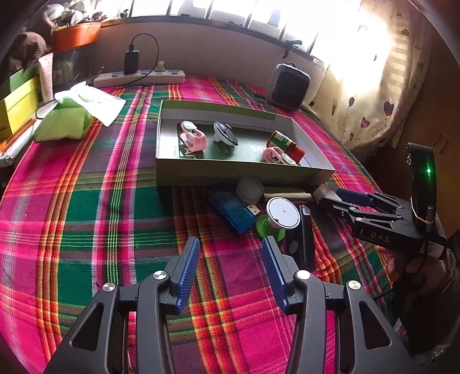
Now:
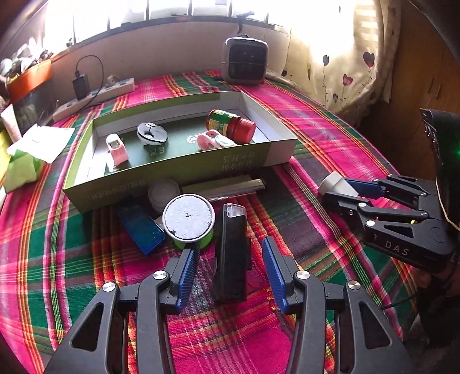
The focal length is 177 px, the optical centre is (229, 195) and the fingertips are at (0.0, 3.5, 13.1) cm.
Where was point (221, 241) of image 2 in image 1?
[301, 229]
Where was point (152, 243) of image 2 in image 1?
[246, 225]
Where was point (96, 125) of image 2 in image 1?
[164, 107]
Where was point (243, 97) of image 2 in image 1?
[293, 124]
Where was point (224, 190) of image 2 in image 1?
[288, 196]
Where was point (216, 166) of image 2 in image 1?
[283, 177]
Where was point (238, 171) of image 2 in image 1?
[293, 183]
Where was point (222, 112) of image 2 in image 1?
[283, 134]
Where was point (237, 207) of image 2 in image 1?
[306, 209]
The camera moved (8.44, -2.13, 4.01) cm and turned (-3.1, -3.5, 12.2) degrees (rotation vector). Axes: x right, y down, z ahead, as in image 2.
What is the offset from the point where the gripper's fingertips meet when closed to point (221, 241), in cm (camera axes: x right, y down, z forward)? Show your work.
Match in image 1: (301, 229)
Lens distortion: small
With the camera's turn undone = (301, 229) rotated by (3.1, 3.5, -12.2) degrees = (318, 203)
Parallax in x = 318 − 221 = 97 px
Pixels from centre = 318 − 229 = 89 px
Depth = (focal length × move right − pixels from centre × move ahead) / parallax = (177 × 8.44 − 89 × 4.01) / 97 = (1493.88 − 356.89) / 97 = 1136.99 / 97 = 11.7 cm
Right of the camera = (x − centre x) × depth / focal length = (221 − 229) × 11.7 / 177 = -0.5 cm
Down from the camera = (y − centre y) × depth / focal length = (241 − 195) × 11.7 / 177 = 3.0 cm
Offset = (right, down, depth) − fingertips = (-0.5, 3.0, 11.7) − (0.0, 3.5, 13.1) = (-0.5, -0.5, -1.4) cm
Is that point where the fingertips would close? yes
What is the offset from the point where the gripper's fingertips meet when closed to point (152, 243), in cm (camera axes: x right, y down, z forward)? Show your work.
Match in image 1: (246, 225)
Lens distortion: small
With the camera's turn undone = (246, 225) rotated by (3.1, 3.5, -12.2) degrees = (262, 210)
Parallax in x = 262 − 152 = 110 px
Pixels from centre = 262 − 229 = 33 px
Depth = (focal length × move right − pixels from centre × move ahead) / parallax = (177 × 8.44 − 33 × 4.01) / 110 = (1493.88 − 132.33) / 110 = 1361.55 / 110 = 12.4 cm
Right of the camera ≈ -5.9 cm
Down from the camera ≈ 3.7 cm
Offset = (right, down, depth) − fingertips = (-5.9, 3.7, 12.4) − (0.0, 3.5, 13.1) = (-5.9, 0.2, -0.7) cm
Is that point where the fingertips would close? no
